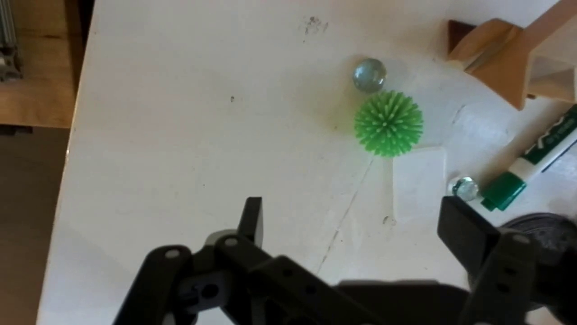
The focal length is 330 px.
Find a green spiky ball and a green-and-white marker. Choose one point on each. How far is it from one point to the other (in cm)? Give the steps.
Green spiky ball: pixel (389, 115), depth ≈ 18.2 cm
Green-and-white marker: pixel (556, 141), depth ≈ 21.1 cm
Gap in the image plane ≈ 11.6 cm
Depth gap = 21.1 - 18.2 = 2.9 cm
Distance = √(gap in the image plane² + depth gap²) = √(11.6² + 2.9²) = 12.0 cm
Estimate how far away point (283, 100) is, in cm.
19.8
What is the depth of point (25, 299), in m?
1.454
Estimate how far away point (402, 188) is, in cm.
22.8
